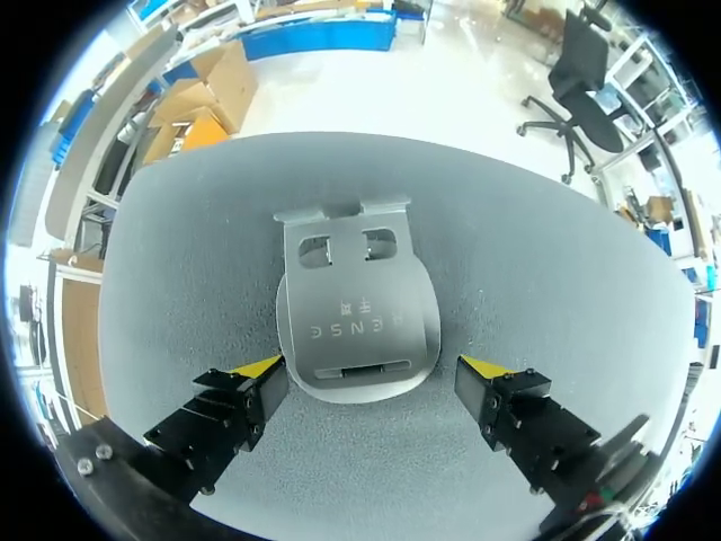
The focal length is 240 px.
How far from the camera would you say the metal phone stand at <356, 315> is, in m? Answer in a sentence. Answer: The range from the camera to the metal phone stand at <356, 315> is 0.101 m.
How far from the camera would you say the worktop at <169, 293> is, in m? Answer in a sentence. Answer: The range from the camera to the worktop at <169, 293> is 0.123 m.
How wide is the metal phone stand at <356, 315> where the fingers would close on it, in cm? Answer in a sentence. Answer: The span of the metal phone stand at <356, 315> from edge to edge is 8.6 cm.
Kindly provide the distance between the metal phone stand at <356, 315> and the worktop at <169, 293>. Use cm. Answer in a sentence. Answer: The metal phone stand at <356, 315> and the worktop at <169, 293> are 13.9 cm apart.
